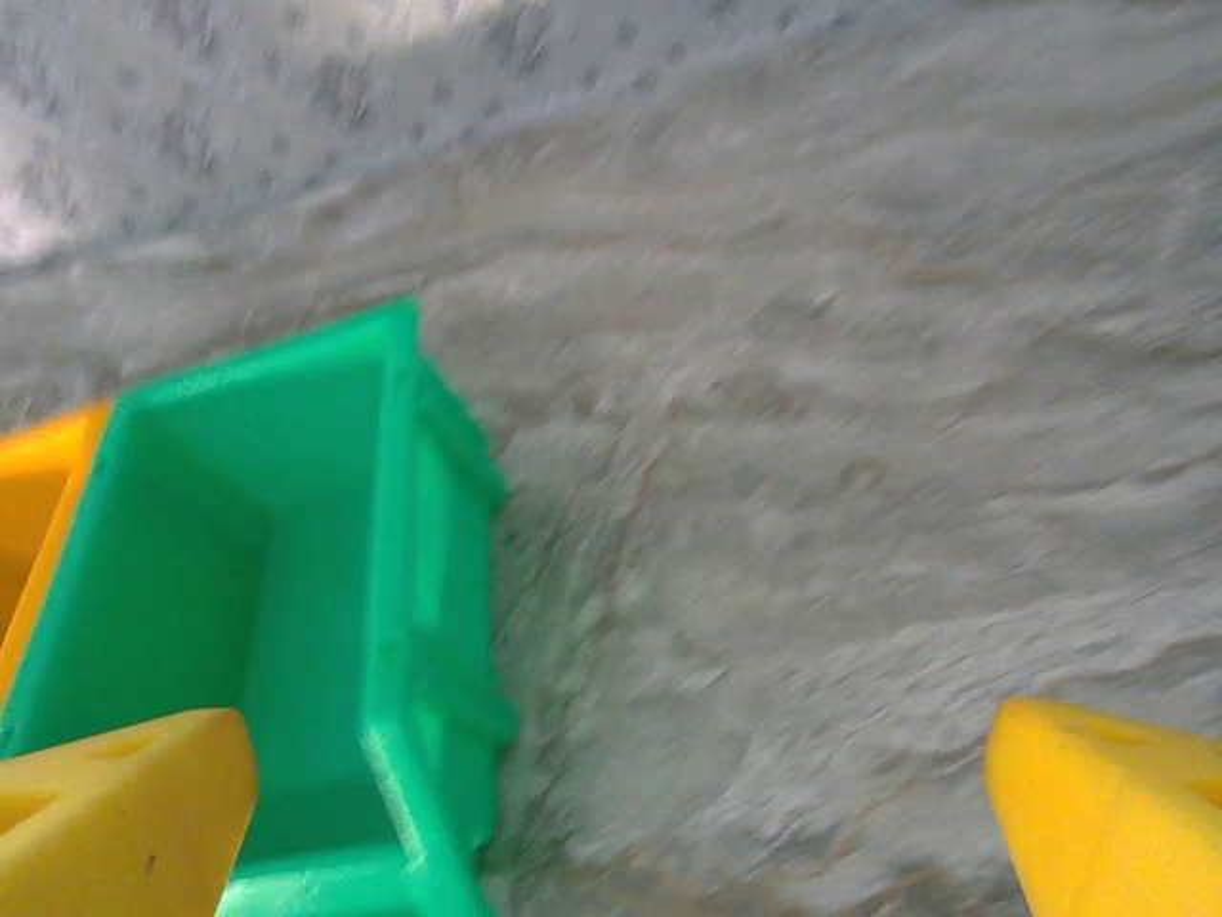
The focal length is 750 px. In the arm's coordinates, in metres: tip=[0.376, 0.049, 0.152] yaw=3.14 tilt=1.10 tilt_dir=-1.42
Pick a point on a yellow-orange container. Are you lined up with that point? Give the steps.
Yellow-orange container: pixel (48, 457)
Where the gripper would land, going straight down: (774, 875)
Offset right in the picture: about -0.241 m
Offset up in the picture: about 0.143 m
Picture right, in the arm's axes = (cos(yaw), sin(yaw)) = (cos(3.14), sin(3.14)) = (-1.000, 0.002)
Picture up, in the arm's axes = (-sin(yaw), cos(yaw)) = (-0.002, -1.000)
Move = offset right * picture right + offset up * picture up = -0.241 * (-1.000, 0.002) + 0.143 * (-0.002, -1.000) = (0.241, -0.143) m
New position = tip + move = (0.376, 0.049) + (0.241, -0.143) = (0.617, -0.094) m
Distance to move = sqrt(0.241^2 + (-0.143)^2) = 0.280 m
Lined up (within 0.02 m)? 0.280 >= 0.02, so no
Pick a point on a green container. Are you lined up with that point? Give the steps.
Green container: pixel (277, 545)
Where the gripper would land, going straight down: (774, 875)
Offset right in the picture: about -0.184 m
Offset up in the picture: about 0.129 m
Picture right, in the arm's axes = (cos(yaw), sin(yaw)) = (cos(3.14), sin(3.14)) = (-1.000, 0.002)
Picture up, in the arm's axes = (-sin(yaw), cos(yaw)) = (-0.002, -1.000)
Move = offset right * picture right + offset up * picture up = -0.184 * (-1.000, 0.002) + 0.129 * (-0.002, -1.000) = (0.184, -0.129) m
New position = tip + move = (0.376, 0.049) + (0.184, -0.129) = (0.560, -0.080) m
Distance to move = sqrt(0.184^2 + (-0.129)^2) = 0.225 m
Lined up (within 0.02 m)? 0.225 >= 0.02, so no
